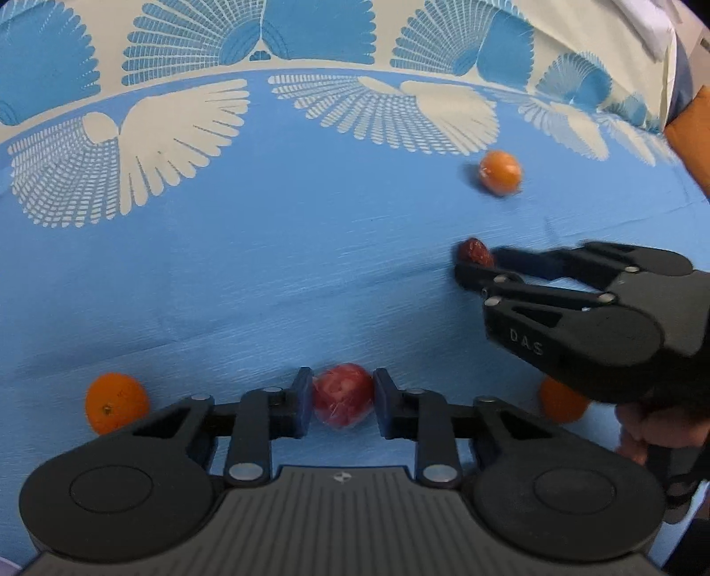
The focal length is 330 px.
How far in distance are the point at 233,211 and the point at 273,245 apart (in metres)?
0.042

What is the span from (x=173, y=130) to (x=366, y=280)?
0.731 feet

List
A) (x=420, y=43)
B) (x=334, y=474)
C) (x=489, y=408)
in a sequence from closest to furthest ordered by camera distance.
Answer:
(x=334, y=474) < (x=489, y=408) < (x=420, y=43)

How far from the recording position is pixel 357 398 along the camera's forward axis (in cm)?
13.8

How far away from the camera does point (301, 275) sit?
0.202 m

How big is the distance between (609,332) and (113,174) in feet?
1.120

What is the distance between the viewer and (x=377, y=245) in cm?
22.0

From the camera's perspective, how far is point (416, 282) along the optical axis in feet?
0.690

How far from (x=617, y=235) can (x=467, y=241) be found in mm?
244

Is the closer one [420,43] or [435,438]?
[435,438]

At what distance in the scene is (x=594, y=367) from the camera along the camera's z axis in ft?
0.286

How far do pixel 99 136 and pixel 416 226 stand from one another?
30.9 centimetres

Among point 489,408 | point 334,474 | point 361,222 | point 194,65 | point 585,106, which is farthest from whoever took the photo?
point 585,106

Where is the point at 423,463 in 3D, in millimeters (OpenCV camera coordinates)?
(17, 36, 64)

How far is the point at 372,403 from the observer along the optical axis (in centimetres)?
14.2

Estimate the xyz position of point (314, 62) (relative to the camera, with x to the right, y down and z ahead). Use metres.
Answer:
(-0.034, -0.263, 0.304)

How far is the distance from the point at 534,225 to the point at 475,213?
0.210 feet

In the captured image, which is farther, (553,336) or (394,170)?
(394,170)

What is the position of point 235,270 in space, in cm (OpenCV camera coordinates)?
(-6.8, -1.6, 19.7)

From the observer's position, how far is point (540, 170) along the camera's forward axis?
30.4cm

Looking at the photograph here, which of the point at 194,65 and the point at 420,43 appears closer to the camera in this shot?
the point at 194,65

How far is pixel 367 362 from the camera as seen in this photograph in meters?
0.181

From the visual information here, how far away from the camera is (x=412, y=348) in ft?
0.620
